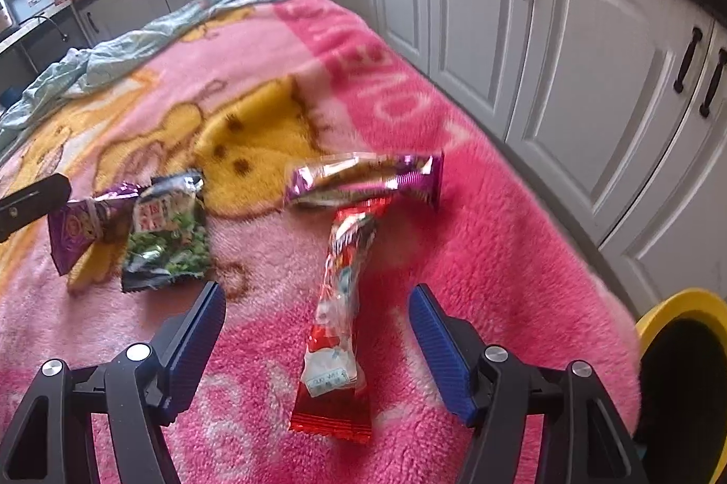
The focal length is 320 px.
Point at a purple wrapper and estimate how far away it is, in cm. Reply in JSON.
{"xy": [356, 177], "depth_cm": 16.2}
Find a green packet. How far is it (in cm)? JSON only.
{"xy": [167, 240], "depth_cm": 16.7}
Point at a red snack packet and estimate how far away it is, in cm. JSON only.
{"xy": [333, 394], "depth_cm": 10.0}
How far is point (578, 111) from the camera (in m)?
0.49
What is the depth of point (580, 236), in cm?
59.8
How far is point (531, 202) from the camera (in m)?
0.15
